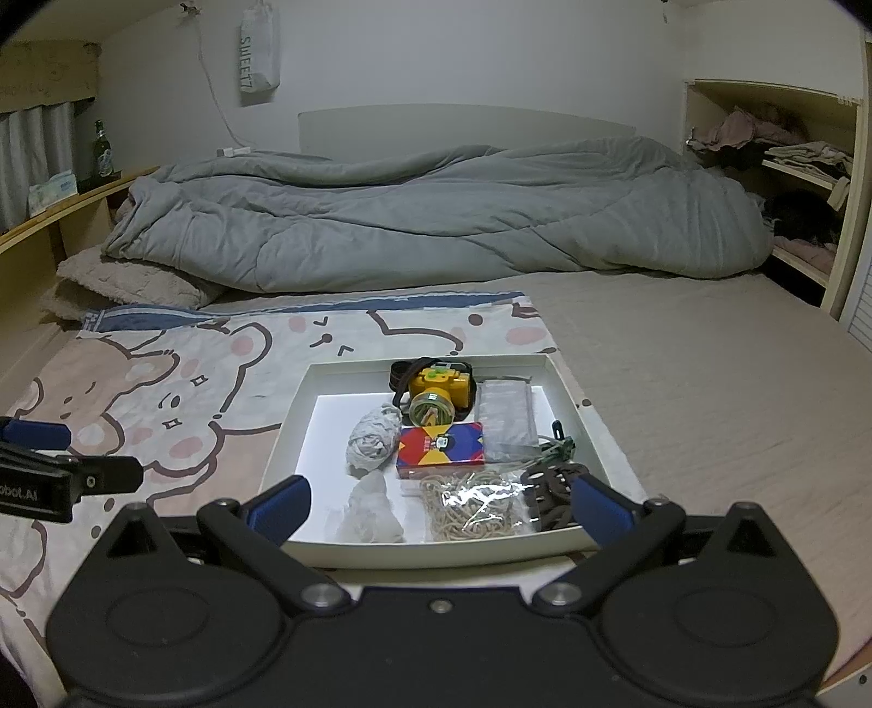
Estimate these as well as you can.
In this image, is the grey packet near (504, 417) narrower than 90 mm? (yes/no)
yes

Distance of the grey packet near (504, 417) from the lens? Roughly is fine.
18 in

